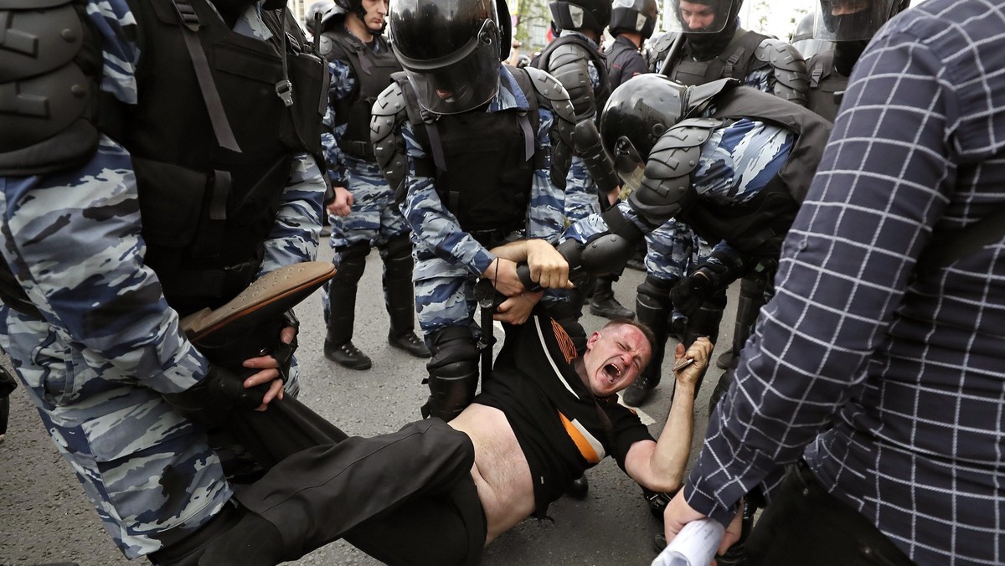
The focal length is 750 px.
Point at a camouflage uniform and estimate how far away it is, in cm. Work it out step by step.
Position in the image: (363, 231)
Edge pixels: (342, 29), (370, 364)
Size in the image = sqrt((370 - 342)^2 + (364 - 29)^2) = 336 px
True size ≈ 138.5 cm
Depth = focal length * true size / size in the image = 750 * 138.5 / 336 = 309.2 cm
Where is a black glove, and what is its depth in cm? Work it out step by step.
Position in the image: (217, 395)
Edge pixels: (167, 401), (267, 388)
Size in the image = sqrt((267 - 167)^2 + (401 - 388)^2) = 101 px
True size ≈ 18.4 cm
Depth = focal length * true size / size in the image = 750 * 18.4 / 101 = 136.6 cm
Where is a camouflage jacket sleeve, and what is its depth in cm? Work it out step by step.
Position in the image: (437, 217)
Edge pixels: (401, 125), (473, 274)
Size in the image = sqrt((473 - 401)^2 + (274 - 125)^2) = 165 px
True size ≈ 47.0 cm
Depth = focal length * true size / size in the image = 750 * 47.0 / 165 = 213.6 cm
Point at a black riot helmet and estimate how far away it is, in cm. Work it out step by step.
Position in the image: (639, 120)
Edge pixels: (615, 168), (662, 75)
Size in the image = sqrt((662 - 615)^2 + (168 - 75)^2) = 104 px
True size ≈ 27.5 cm
Depth = focal length * true size / size in the image = 750 * 27.5 / 104 = 198.3 cm
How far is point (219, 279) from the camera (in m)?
1.444
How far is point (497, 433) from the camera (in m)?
1.860
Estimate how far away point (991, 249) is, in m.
0.918
